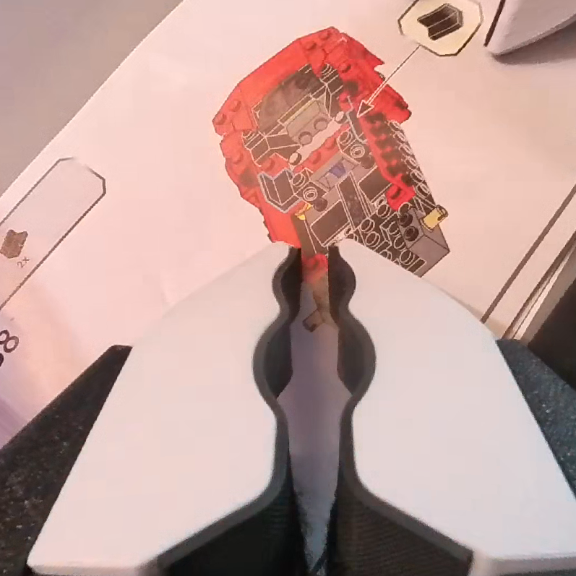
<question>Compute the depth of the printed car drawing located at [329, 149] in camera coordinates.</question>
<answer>approximately 6.1 inches</answer>
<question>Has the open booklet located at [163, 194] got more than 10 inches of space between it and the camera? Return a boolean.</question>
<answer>false</answer>
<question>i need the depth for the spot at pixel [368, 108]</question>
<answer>approximately 6.2 inches</answer>
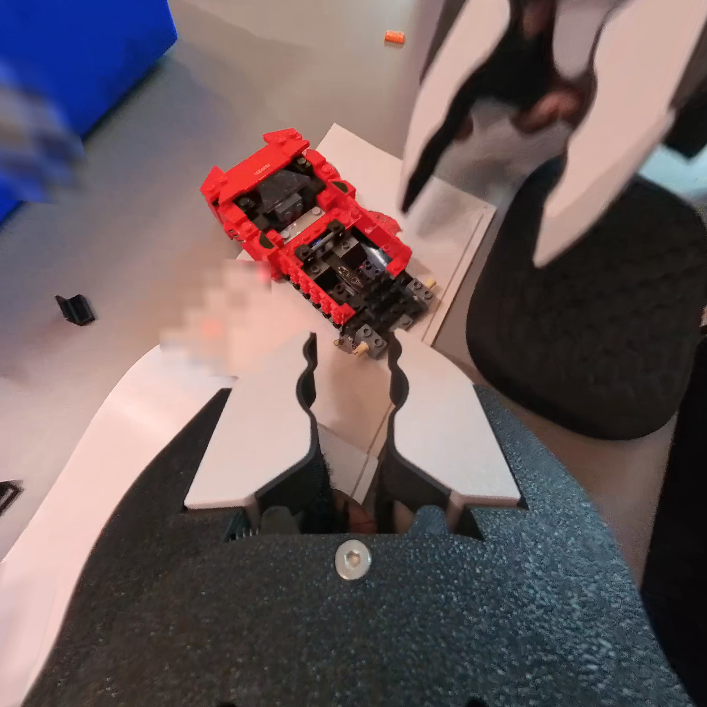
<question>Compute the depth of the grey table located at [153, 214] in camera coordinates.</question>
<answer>approximately 7.2 inches</answer>
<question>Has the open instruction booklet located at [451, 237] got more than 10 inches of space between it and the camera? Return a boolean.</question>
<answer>false</answer>
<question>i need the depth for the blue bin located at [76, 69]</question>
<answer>approximately 6.5 inches</answer>
